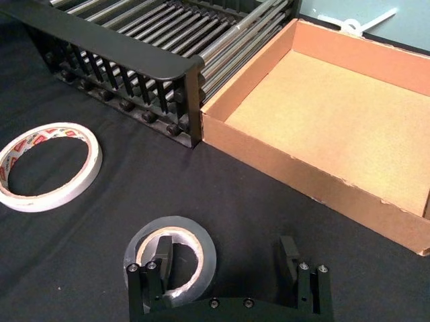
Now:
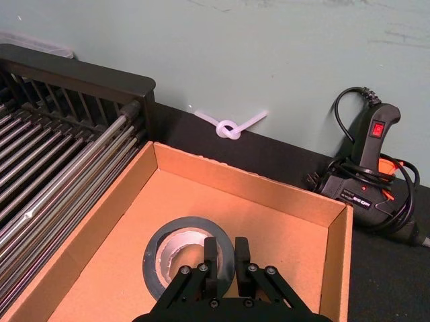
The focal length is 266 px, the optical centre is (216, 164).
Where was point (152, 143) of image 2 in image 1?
[297, 20]
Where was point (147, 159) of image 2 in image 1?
[288, 37]
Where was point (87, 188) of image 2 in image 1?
[255, 37]
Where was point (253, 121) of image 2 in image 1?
[379, 20]
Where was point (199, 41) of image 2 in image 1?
out of view
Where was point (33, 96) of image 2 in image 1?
out of view
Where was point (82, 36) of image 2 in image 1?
out of view
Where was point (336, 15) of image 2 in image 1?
out of view
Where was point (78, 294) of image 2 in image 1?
[242, 113]
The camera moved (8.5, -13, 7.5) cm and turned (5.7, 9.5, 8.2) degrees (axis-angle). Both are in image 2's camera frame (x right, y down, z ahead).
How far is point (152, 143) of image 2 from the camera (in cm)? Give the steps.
In image 1: (297, 20)
Lens distortion: small
With the camera's turn undone = (297, 20) rotated by (-5.7, -9.5, -8.2) degrees = (231, 50)
Disparity in y = 50 - 143 = -93 px
Pixels from centre = 50 - 164 = -114 px
Depth = (focal length × move down - pixels from centre × move ahead) / disparity = (266 × (-13) - (-114) × 7.5) / (-93) = (-3458 - (-855)) / (-93) = -2603 / (-93) = 28.0 cm
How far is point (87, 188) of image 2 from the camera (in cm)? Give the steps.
In image 1: (255, 37)
Lens distortion: small
With the camera's turn undone = (255, 37) rotated by (-5.7, -9.5, -8.2) degrees = (194, 68)
Disparity in y = 68 - 188 = -120 px
Pixels from centre = 68 - 164 = -96 px
Depth = (focal length × move down - pixels from centre × move ahead) / disparity = (266 × (-13) - (-96) × 7.5) / (-120) = (-3458 - (-720)) / (-120) = -2738 / (-120) = 22.8 cm
